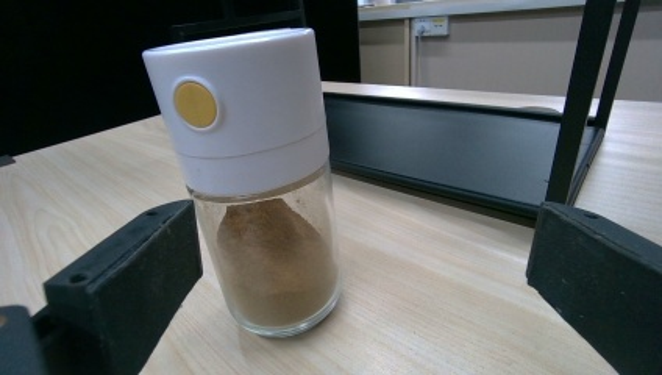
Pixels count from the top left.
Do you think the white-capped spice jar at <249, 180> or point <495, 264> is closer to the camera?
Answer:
The white-capped spice jar at <249, 180>.
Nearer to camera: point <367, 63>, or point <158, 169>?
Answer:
Point <158, 169>.
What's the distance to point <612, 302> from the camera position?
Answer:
6.8 centimetres.
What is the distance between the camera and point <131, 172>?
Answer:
39.3 centimetres.
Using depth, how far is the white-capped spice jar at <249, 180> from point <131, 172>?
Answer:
33.5 centimetres.
